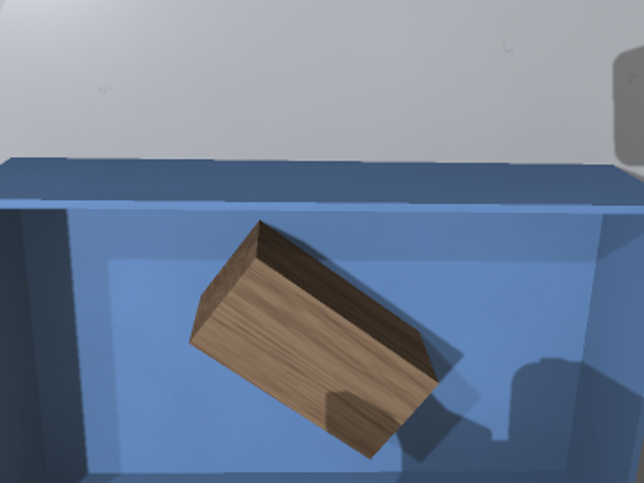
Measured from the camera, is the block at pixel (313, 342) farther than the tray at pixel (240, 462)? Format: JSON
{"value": false}

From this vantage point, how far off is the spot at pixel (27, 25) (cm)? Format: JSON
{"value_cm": 19.7}

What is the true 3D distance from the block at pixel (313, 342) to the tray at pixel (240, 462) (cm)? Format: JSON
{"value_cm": 7.1}

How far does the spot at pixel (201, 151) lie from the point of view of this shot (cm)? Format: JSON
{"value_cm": 21.1}

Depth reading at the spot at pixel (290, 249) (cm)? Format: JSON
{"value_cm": 21.3}

